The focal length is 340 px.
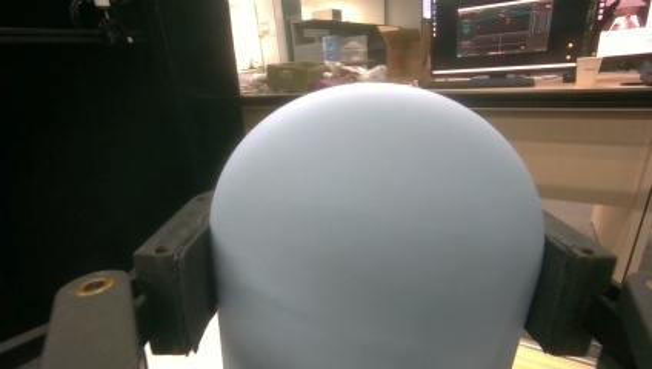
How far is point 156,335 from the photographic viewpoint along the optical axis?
2.81 inches

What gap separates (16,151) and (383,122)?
1.303m

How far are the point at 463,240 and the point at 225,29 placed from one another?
53.36 inches

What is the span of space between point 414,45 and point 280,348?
170.1 cm

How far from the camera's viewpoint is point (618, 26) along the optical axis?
129.9cm

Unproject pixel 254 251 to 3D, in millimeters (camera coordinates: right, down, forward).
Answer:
(-15, 14, 72)

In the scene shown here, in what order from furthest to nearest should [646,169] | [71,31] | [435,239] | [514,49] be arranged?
[514,49]
[646,169]
[71,31]
[435,239]

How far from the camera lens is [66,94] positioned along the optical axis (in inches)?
41.64

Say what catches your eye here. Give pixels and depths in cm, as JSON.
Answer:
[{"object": "blue dome", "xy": [377, 231], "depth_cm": 6.6}]

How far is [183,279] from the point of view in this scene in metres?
0.069

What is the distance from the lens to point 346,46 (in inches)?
143.72

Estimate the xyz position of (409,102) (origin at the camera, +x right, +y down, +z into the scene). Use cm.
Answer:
(1.8, -1.8, 7.1)

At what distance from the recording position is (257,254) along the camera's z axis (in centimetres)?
7.1

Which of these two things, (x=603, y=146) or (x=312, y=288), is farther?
(x=603, y=146)

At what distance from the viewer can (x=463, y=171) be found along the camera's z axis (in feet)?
0.221

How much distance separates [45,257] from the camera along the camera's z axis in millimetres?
1084

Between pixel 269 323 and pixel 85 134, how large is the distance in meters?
1.330

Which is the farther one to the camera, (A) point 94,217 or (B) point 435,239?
(A) point 94,217
